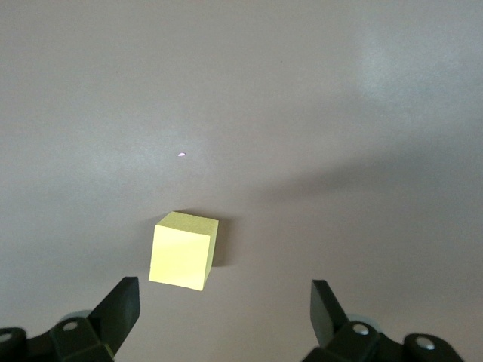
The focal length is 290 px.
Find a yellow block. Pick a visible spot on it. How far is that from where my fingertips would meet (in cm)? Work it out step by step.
Where the fingertips would meet: at (225, 294), depth ≈ 16.4 cm
Yellow block: at (183, 240), depth ≈ 30.4 cm
Ahead = object depth - fingertip depth = 30.4 - 16.4 = 14.0 cm
Right of the fingertips ≈ -5.2 cm
Down from the fingertips ≈ -0.3 cm
Straight-line distance = √(ahead² + right² + down²) = √(14.0² + (-5.2)² + (-0.3)²) = 14.9 cm
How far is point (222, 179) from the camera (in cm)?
35.3
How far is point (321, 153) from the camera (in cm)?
34.2
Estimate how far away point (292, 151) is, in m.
0.343
